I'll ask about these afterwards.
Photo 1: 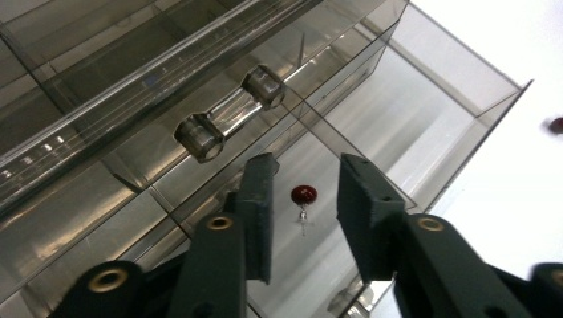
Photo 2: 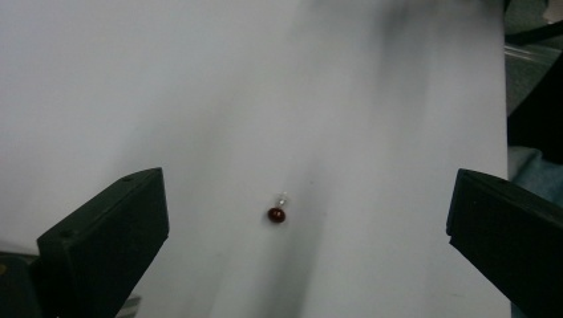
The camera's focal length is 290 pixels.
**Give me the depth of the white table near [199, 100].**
8.4 in.

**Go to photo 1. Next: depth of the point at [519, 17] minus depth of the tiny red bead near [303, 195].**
2.8 in.

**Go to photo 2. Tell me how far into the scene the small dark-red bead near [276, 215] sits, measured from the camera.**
7.0 in.

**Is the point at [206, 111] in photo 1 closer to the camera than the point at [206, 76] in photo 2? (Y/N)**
Y.

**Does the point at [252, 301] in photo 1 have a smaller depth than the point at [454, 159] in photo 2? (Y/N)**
Y.

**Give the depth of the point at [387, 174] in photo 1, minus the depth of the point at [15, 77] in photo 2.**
-1.5 in.

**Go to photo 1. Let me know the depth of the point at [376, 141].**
7.2 in.

